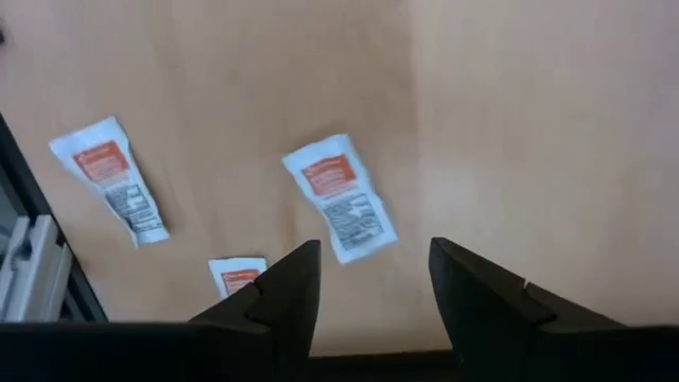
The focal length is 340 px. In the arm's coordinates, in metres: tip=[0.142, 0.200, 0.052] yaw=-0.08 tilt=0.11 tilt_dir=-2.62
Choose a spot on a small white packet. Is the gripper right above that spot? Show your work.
Small white packet: pixel (324, 165)
Where the gripper would land: (374, 184)
Offset right in the picture ≈ -0.024 m
Offset up in the picture ≈ 0.009 m
Picture right, in the arm's axes = (cos(yaw), sin(yaw)) = (cos(-0.08), sin(-0.08)) = (0.997, -0.080)
Picture up, in the arm's axes = (-sin(yaw), cos(yaw)) = (0.080, 0.997)
Move = offset right × picture right + offset up × picture up = -0.024 × (0.997, -0.080) + 0.009 × (0.080, 0.997) = (-0.023, 0.011) m
Target = tip + move = (0.142, 0.200) + (-0.023, 0.011) = (0.119, 0.211) m
Length of the move = √((-0.023)² + 0.011²) = 0.025 m
Lined up (within 0.02 m)? 0.025 ≥ 0.02, so no
